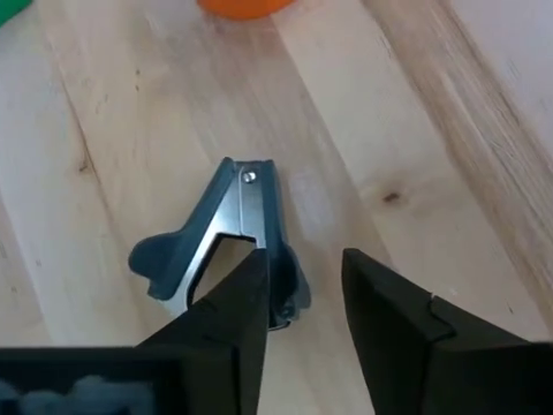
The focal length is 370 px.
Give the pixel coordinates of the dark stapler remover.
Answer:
(220, 247)

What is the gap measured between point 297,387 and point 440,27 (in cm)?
13.3

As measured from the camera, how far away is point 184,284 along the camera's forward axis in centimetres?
12.2

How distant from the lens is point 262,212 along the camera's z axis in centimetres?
12.3

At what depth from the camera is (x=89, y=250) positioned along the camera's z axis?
15.1 centimetres

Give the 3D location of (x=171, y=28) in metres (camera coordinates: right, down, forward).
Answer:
(-0.042, -0.071, 0.147)

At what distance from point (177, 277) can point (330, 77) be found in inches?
3.41

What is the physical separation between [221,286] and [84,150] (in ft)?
0.351

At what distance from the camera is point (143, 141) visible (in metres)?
0.148

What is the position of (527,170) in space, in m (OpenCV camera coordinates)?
(0.080, -0.012, 0.119)

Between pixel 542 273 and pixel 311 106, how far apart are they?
9.3 centimetres

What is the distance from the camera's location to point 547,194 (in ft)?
0.384

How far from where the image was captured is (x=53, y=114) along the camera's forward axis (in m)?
0.157

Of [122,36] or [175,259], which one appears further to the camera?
[122,36]

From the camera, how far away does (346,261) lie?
3.96 inches

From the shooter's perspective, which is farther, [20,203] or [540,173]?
[20,203]

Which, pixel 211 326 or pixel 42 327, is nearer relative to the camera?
pixel 211 326

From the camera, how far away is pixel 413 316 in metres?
0.066
